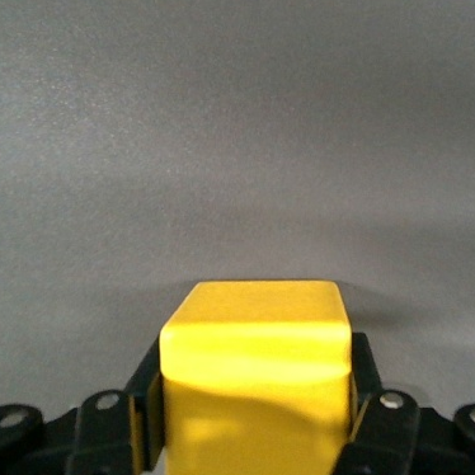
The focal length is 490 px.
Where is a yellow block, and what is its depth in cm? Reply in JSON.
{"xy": [253, 353], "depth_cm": 12.4}
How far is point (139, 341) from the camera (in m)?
0.174
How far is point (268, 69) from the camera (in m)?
0.168
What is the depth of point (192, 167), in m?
0.170
